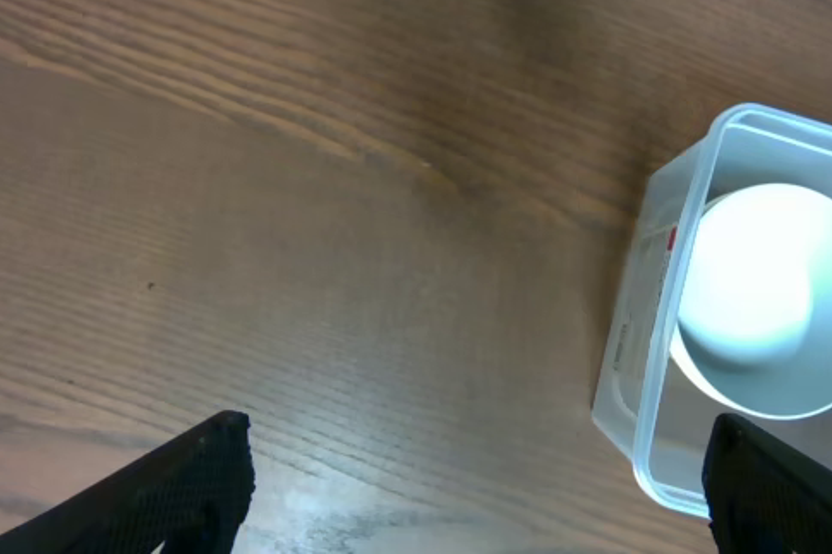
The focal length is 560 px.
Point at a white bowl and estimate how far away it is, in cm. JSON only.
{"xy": [784, 381], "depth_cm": 30.2}
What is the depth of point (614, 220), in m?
0.344
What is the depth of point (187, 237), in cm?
31.6
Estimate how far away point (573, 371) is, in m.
0.333
